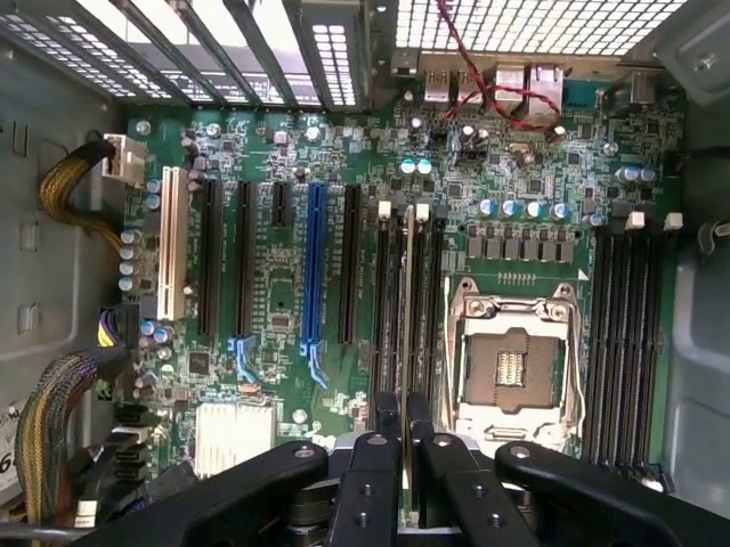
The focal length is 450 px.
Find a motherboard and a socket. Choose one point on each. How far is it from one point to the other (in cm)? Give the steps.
Motherboard: at (273, 261), depth ≈ 26.1 cm
Socket: at (513, 365), depth ≈ 25.6 cm
Offset across the image ≈ 15.1 cm
Depth offset = 26.1 − 25.6 = 0.5 cm
Total distance = √(offset across the image² + depth offset²) = √(15.1² + 0.5²) = 15.1 cm
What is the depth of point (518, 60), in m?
0.22
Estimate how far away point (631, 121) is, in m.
0.25
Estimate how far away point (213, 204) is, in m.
0.25
